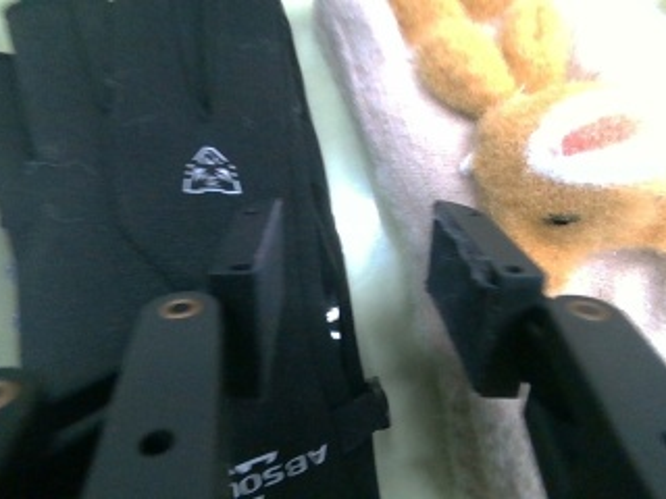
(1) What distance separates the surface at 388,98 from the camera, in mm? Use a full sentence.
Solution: The camera is separated from the surface at 388,98 by 122 millimetres.
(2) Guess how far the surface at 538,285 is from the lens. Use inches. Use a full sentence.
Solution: The surface at 538,285 appears at a camera distance of 2.8 inches.
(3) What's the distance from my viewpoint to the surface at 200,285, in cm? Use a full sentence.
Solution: The depth of the surface at 200,285 is 11.2 centimetres.
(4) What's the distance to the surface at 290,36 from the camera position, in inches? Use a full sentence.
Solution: The camera sees the surface at 290,36 at a depth of 5.9 inches.
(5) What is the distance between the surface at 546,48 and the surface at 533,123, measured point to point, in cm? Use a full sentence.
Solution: Taking depth into account, the surface at 546,48 and the surface at 533,123 are 2.9 centimetres apart.
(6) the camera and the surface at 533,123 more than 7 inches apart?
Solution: No
